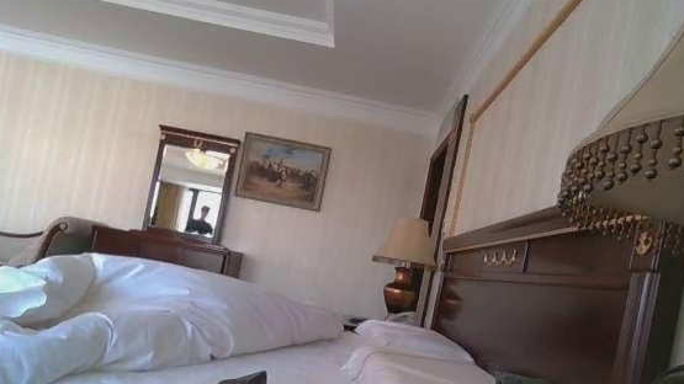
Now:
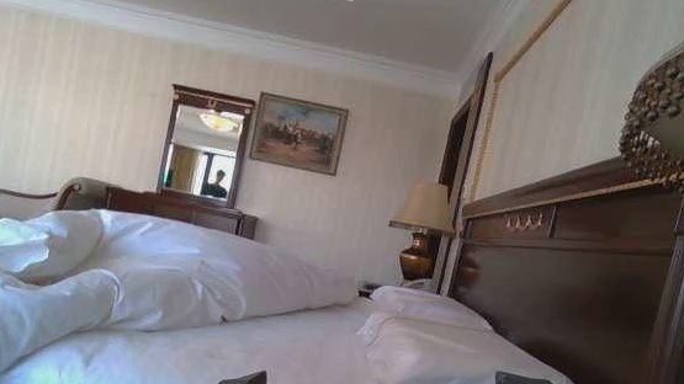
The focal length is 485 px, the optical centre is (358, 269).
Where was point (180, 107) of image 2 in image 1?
[166, 147]
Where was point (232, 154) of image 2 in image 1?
[217, 190]
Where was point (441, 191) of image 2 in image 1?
[422, 226]
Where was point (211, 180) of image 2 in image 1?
[196, 216]
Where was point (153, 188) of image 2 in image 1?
[139, 226]
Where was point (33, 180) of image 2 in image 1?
[18, 219]
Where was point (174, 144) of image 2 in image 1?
[160, 182]
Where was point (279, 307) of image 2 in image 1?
[266, 343]
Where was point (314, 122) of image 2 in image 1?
[299, 160]
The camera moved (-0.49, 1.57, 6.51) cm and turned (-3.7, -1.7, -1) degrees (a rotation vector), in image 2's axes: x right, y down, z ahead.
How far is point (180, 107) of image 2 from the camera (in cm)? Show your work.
In image 1: (166, 147)
Lens distortion: small
Without the rotation = (166, 147) rotated by (3.7, 1.7, 1) degrees = (181, 111)
Parallax in y = 111 - 107 = 4 px, too small to triangulate
Depth: about 433.6 cm
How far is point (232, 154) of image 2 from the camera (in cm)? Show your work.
In image 1: (217, 190)
Lens distortion: small
Without the rotation = (217, 190) rotated by (3.7, 1.7, 1) degrees = (232, 156)
Parallax in y = 156 - 154 = 2 px, too small to triangulate
Depth: about 438.0 cm
